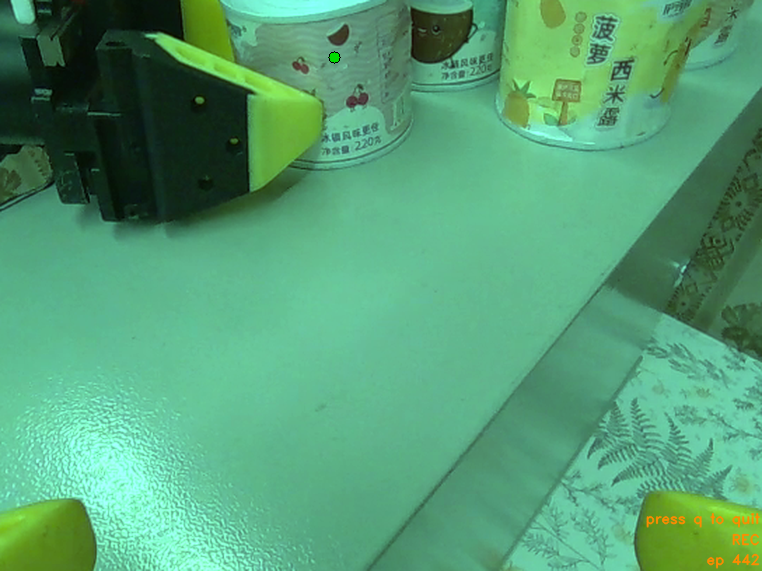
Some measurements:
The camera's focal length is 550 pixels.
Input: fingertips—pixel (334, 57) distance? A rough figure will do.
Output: It measures 6 inches.
